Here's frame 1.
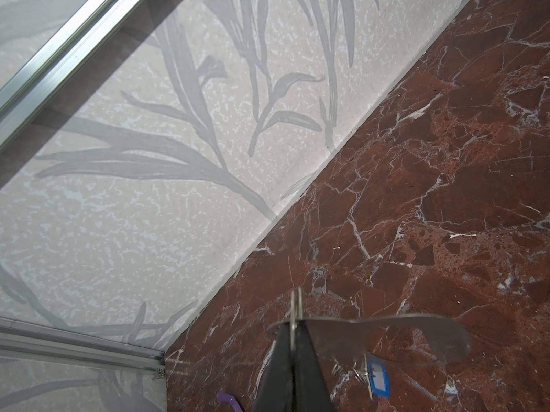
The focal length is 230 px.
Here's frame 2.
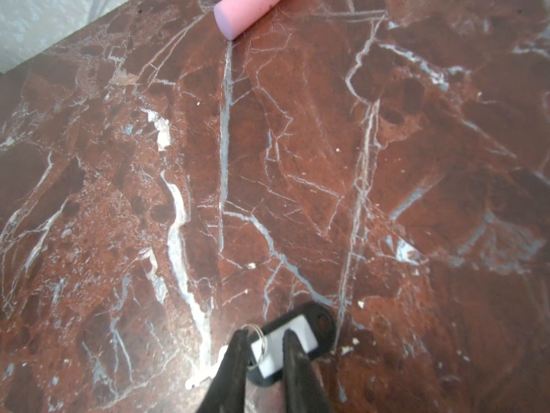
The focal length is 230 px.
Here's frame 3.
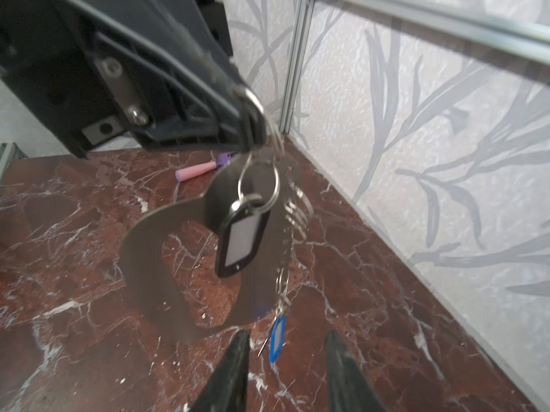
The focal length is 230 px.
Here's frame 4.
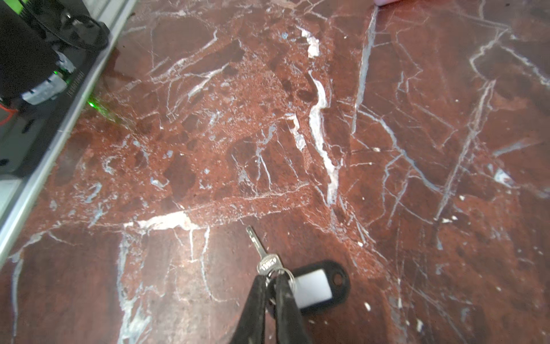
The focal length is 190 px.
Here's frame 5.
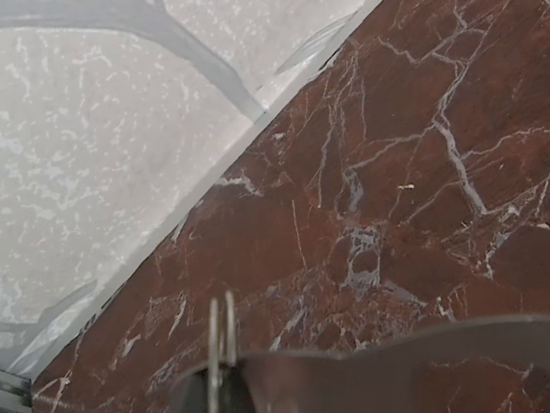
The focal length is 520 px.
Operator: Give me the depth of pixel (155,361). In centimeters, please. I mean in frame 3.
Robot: 31.8 centimetres
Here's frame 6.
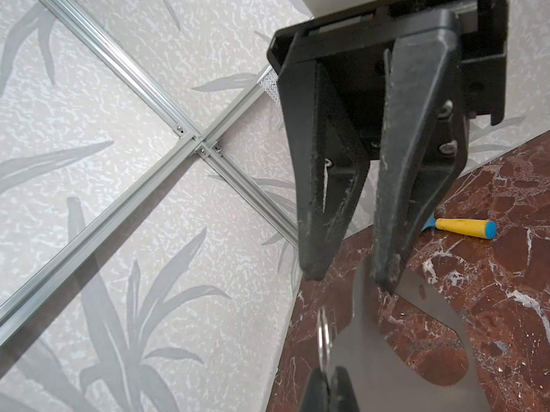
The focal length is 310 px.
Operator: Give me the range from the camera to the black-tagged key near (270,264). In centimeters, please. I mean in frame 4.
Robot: 11.8 centimetres
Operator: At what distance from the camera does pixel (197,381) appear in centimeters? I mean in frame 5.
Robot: 9.5 centimetres
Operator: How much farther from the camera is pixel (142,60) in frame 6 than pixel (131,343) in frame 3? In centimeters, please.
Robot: 39.1 centimetres
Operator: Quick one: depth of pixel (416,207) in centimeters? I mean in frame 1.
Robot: 32.0 centimetres
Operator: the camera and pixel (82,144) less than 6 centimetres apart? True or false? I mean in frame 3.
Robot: false
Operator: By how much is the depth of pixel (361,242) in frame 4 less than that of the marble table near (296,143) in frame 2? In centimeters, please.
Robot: 3.4 centimetres
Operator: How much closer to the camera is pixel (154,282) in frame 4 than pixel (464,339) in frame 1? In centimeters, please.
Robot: 9.1 centimetres
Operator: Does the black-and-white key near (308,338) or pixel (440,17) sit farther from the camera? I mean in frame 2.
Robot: pixel (440,17)
